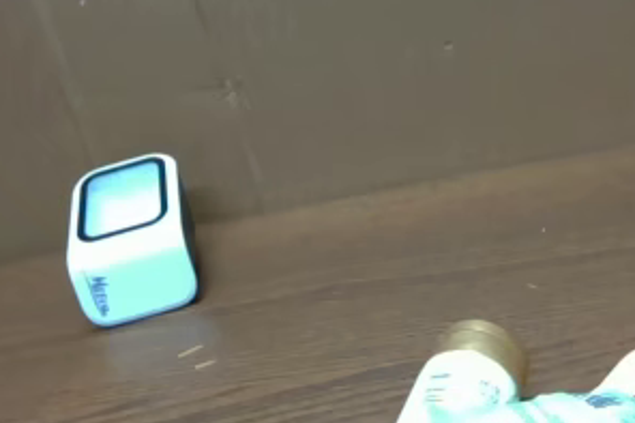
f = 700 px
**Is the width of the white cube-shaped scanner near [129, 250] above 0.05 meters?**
Yes.

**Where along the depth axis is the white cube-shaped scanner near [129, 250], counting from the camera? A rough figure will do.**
20 inches.

